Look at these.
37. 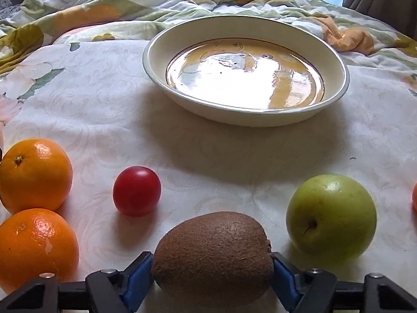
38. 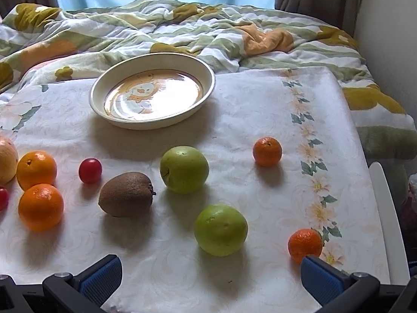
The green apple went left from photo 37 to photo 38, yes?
yes
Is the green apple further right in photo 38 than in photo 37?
no
